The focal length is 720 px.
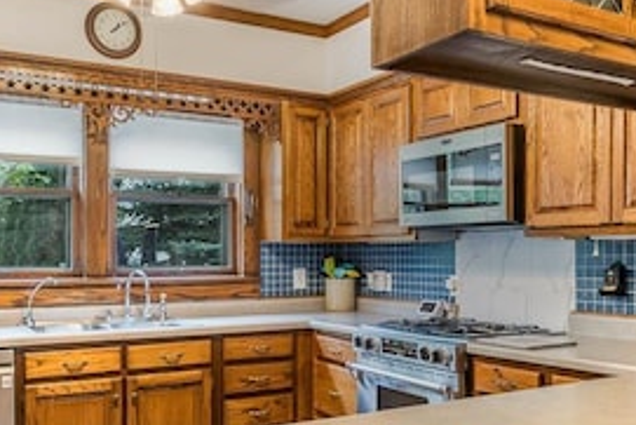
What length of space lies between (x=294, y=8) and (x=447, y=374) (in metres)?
2.50

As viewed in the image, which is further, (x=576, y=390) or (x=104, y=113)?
(x=104, y=113)

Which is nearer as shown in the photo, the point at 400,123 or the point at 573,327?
the point at 573,327

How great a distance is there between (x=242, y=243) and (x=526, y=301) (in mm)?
1908

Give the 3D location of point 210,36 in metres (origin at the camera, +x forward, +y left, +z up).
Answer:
(4.44, 0.65, 1.06)

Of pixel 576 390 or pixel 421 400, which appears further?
pixel 421 400

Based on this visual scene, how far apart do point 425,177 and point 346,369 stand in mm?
1119

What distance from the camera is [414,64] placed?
1.63m

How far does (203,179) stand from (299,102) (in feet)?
2.61

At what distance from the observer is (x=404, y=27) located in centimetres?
152

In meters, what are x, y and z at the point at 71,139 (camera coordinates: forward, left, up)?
(4.19, 1.42, 0.41)

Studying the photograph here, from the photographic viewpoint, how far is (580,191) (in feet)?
9.56

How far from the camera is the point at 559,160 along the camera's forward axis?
3026 millimetres

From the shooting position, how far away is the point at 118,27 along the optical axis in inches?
165

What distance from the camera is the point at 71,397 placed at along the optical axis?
3487 mm

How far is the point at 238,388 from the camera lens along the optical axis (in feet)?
13.0

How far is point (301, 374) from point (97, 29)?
2.28 metres

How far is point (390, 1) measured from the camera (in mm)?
1565

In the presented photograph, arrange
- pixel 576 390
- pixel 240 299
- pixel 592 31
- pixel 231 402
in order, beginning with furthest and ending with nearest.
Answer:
1. pixel 240 299
2. pixel 231 402
3. pixel 576 390
4. pixel 592 31

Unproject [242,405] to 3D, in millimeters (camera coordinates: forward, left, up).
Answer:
(3960, 418, -1082)

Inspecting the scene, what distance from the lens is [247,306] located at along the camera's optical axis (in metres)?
4.63

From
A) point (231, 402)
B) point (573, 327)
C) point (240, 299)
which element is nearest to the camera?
point (573, 327)

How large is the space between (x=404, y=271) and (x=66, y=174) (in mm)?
2120
